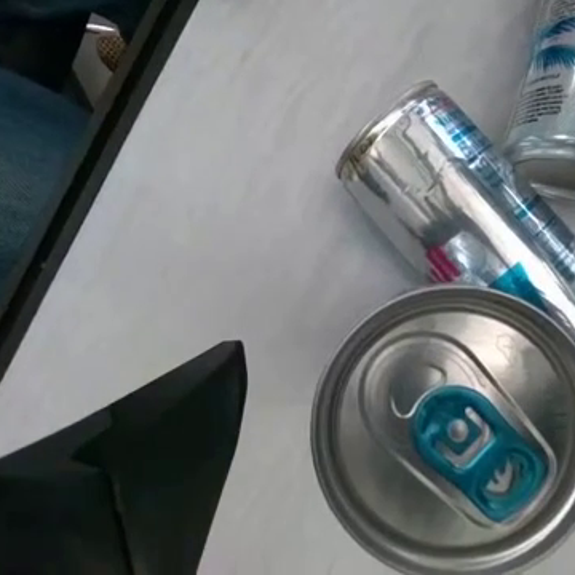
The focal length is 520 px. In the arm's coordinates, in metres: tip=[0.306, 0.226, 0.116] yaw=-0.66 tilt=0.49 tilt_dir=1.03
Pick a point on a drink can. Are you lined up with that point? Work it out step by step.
Drink can: pixel (478, 232)
Where the gripper would land: (405, 375)
Gap right in the picture ~ 0.029 m
Gap up in the picture ~ 0.048 m
Picture right, in the arm's axes = (cos(yaw), sin(yaw)) = (cos(-0.66), sin(-0.66)) = (0.790, -0.613)
Picture up, in the arm's axes = (-sin(yaw), cos(yaw)) = (0.613, 0.790)
Move = gap right * picture right + gap up * picture up = 0.029 * (0.790, -0.613) + 0.048 * (0.613, 0.790) = (0.052, 0.020) m
Goal = tip + move = (0.306, 0.226) + (0.052, 0.020) = (0.358, 0.246) m
Distance to move = sqrt(0.052**2 + 0.020**2) = 0.056 m
Lined up (within 0.02 m)? 0.056 >= 0.02, so no
